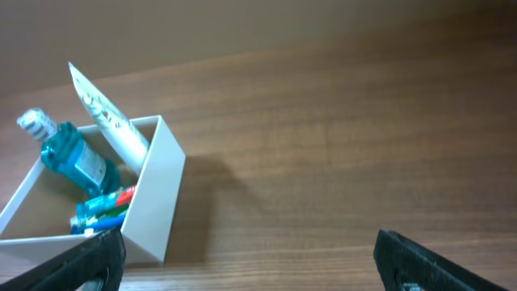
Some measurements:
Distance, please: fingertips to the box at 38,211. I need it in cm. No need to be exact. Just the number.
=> 41
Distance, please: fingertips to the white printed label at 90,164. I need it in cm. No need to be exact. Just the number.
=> 39
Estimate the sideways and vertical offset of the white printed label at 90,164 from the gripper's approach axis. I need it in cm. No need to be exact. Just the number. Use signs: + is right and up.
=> -25, -12
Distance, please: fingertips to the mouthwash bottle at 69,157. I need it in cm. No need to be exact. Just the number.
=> 37
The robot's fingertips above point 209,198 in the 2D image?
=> no
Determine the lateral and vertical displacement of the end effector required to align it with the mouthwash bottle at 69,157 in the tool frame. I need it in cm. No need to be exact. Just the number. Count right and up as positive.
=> -26, -9
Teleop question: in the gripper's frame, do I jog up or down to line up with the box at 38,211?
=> down
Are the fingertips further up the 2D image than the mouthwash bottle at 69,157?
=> no
